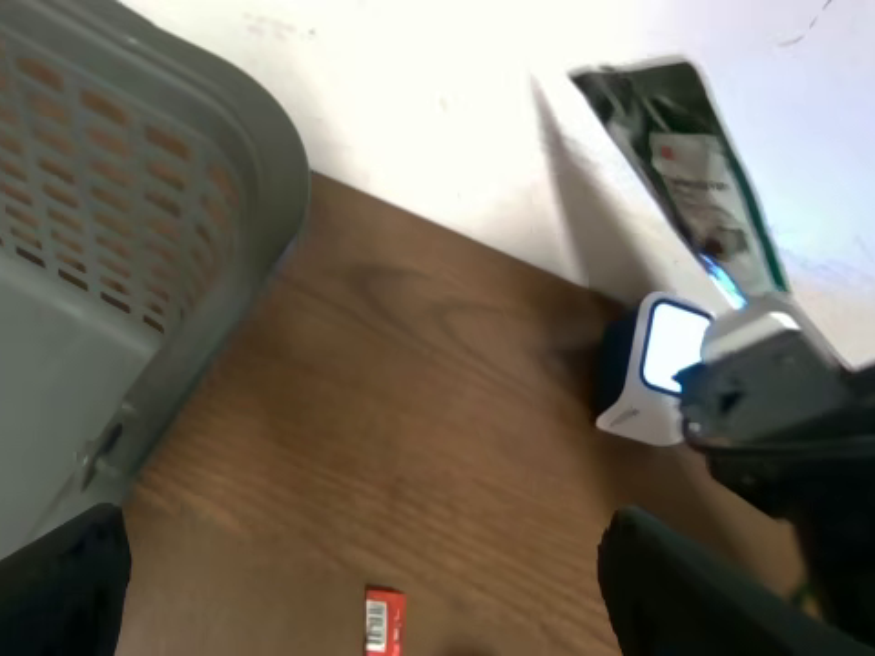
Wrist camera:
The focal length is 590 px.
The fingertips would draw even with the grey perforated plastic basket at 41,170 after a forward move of 0.308 m.
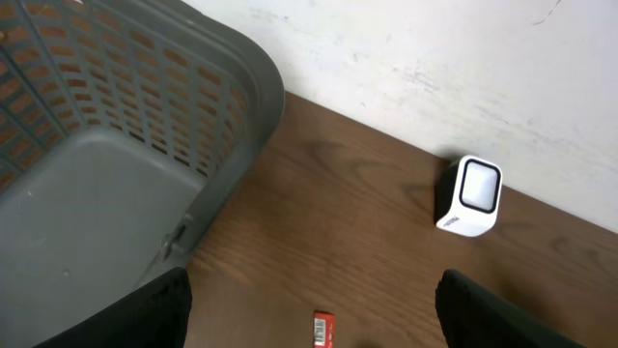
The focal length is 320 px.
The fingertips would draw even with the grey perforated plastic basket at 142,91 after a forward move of 0.309 m.
